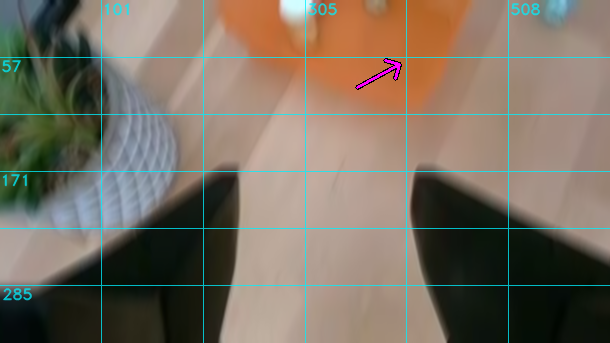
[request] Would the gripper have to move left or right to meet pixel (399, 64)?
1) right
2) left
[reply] 1)
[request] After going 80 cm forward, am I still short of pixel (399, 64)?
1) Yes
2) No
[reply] 2)
